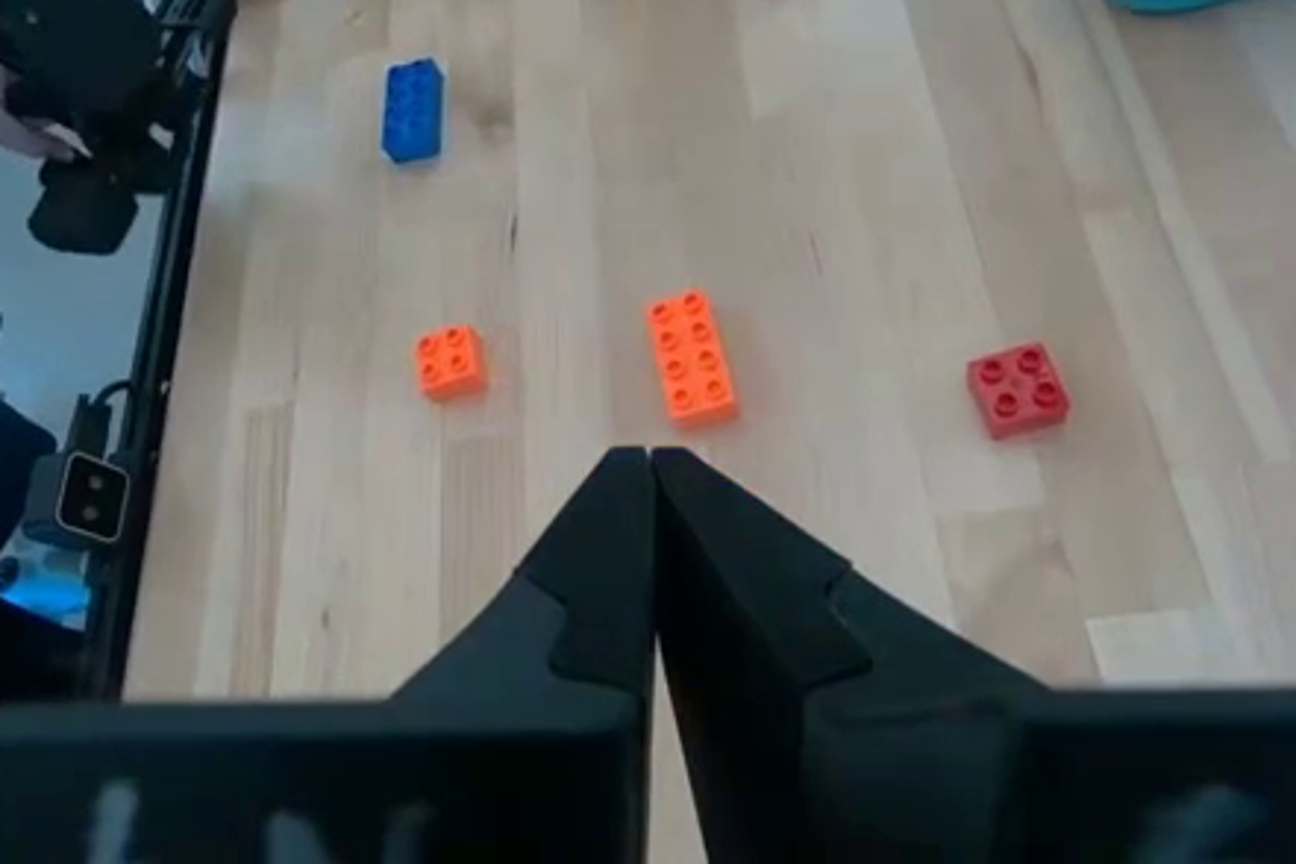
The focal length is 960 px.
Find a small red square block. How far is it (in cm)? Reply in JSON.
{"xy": [1021, 395], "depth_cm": 40.8}
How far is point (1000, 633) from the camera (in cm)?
38.8
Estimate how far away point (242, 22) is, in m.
0.74
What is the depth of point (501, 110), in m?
0.61
